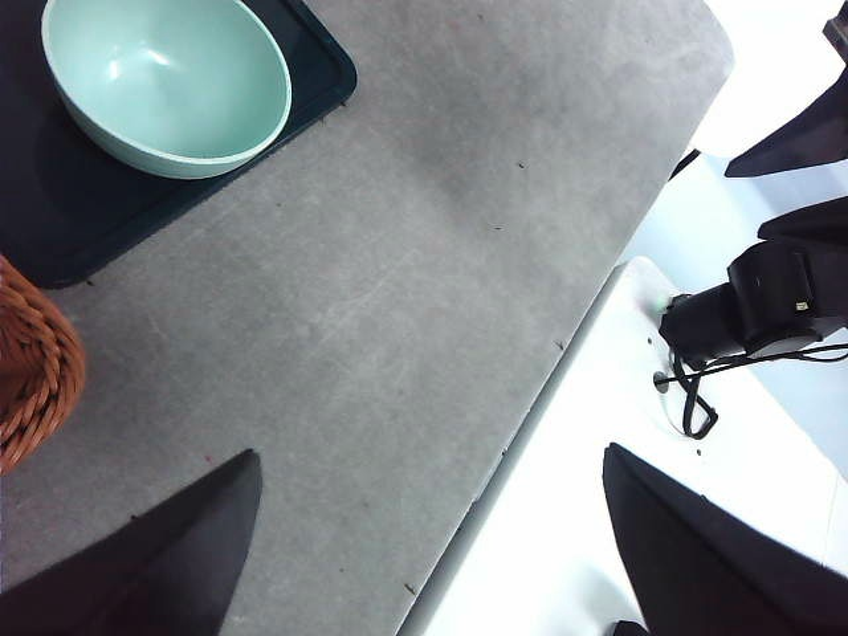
**Question:** Would moving right or moving left take the gripper toward the basket at pixel (43, 358)?
**Answer:** Left.

**Question:** Compared with the basket at pixel (43, 358), is the black tray at pixel (74, 208) down or up in the picture?
**Answer:** Up.

**Question:** Which side should the gripper move toward to increase its distance from the black tray at pixel (74, 208)?
**Answer:** Right.

